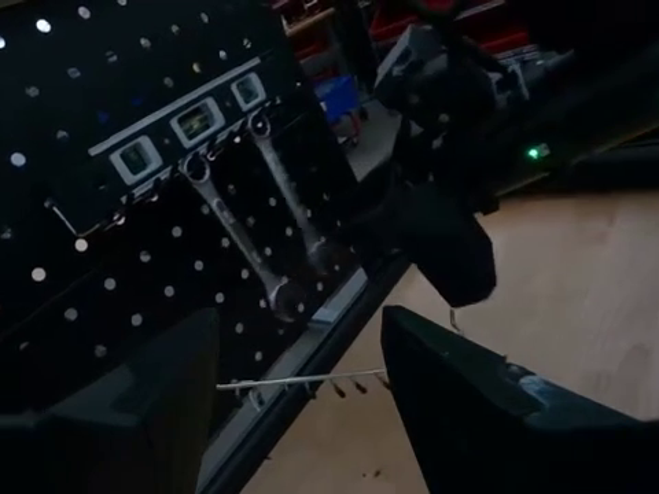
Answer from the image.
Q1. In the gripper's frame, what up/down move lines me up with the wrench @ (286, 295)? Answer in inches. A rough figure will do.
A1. down 5

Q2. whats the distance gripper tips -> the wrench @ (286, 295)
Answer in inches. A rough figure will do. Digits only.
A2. 12

